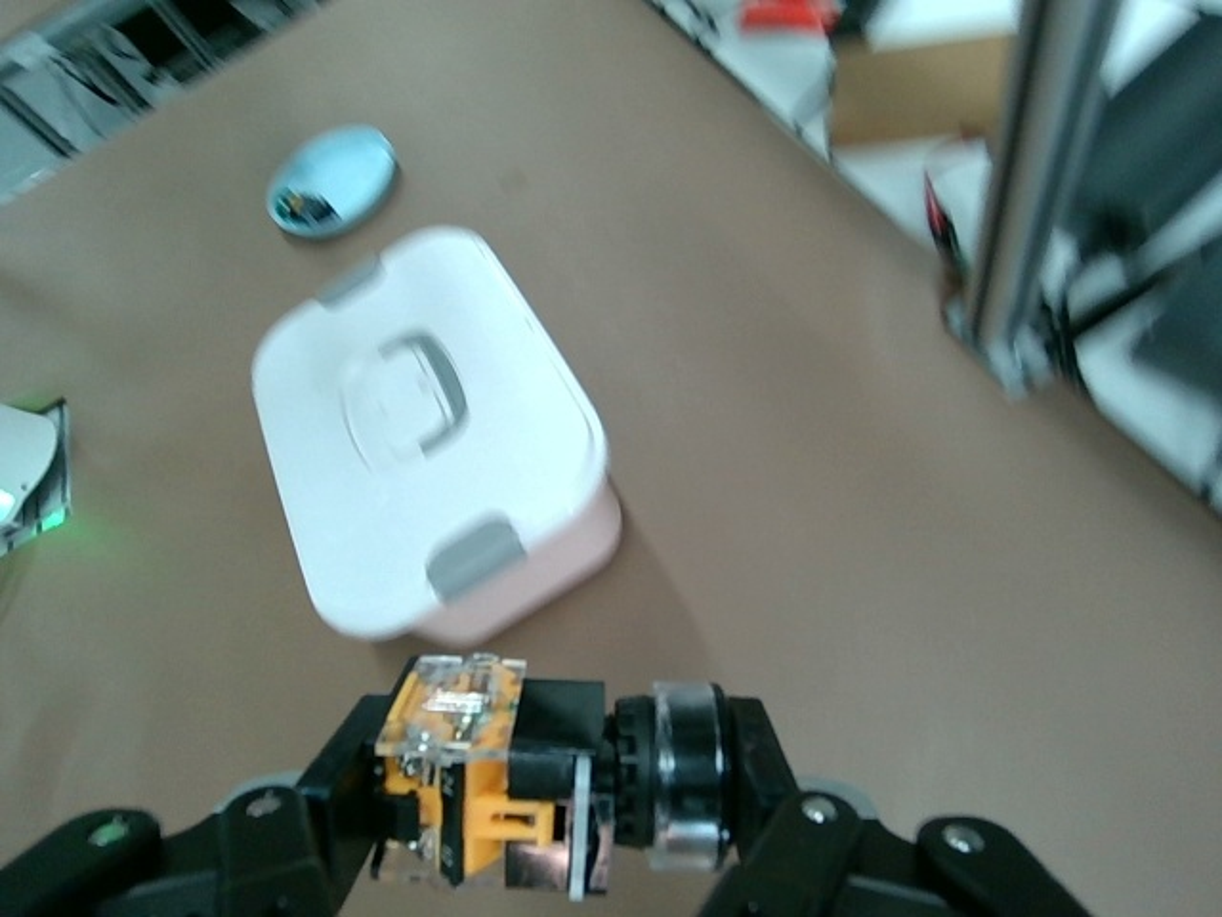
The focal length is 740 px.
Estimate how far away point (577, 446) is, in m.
0.50
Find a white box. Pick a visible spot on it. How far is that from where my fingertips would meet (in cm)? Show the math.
Where the fingertips would meet: at (567, 730), depth ≈ 16.4 cm
White box: at (434, 438), depth ≈ 54.1 cm
Forward = object depth - fingertip depth = 54.1 - 16.4 = 37.7 cm
Right of the fingertips ≈ -12.2 cm
Down from the fingertips ≈ -7.7 cm
Straight-line distance = sqrt(forward^2 + right^2 + down^2) = sqrt(37.7^2 + (-12.2)^2 + (-7.7)^2) = 40.4 cm
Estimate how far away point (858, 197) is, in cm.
74.5
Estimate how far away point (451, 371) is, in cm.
56.5
